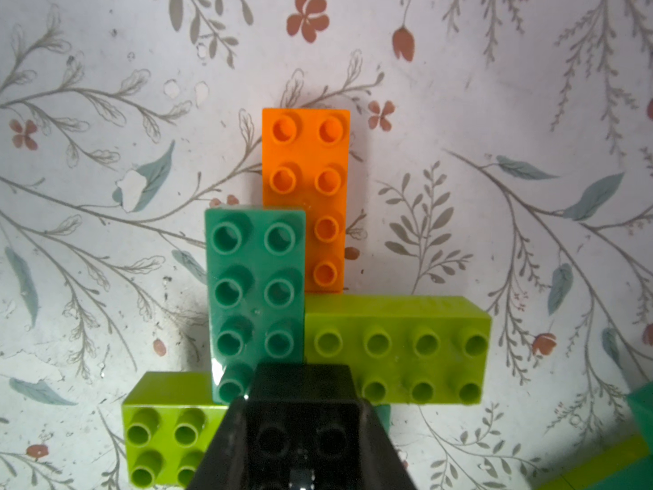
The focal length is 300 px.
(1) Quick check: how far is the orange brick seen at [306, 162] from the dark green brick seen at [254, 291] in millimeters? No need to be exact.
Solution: About 46 mm.
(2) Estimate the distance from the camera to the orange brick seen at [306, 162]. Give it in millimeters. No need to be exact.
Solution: About 106 mm.
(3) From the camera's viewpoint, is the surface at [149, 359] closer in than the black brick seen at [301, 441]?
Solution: No.
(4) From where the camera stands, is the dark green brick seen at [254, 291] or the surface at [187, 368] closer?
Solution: The dark green brick seen at [254, 291].
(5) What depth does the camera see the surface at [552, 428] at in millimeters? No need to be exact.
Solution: About 165 mm.
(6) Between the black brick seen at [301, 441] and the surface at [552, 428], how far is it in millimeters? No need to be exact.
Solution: About 155 mm.
